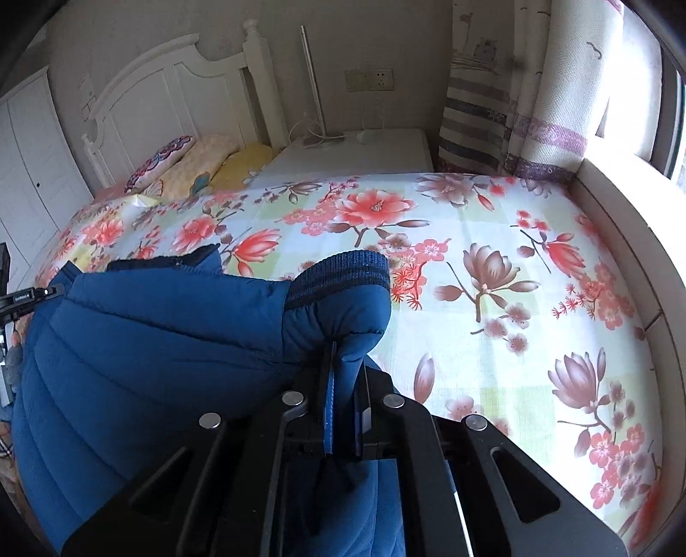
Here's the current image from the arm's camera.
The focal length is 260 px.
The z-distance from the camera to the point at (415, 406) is seven centimetres.
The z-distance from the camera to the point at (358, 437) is seven centimetres.
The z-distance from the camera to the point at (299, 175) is sixty-nine centimetres.
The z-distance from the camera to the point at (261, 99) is eighty centimetres.
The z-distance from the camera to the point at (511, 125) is thirty-six centimetres.
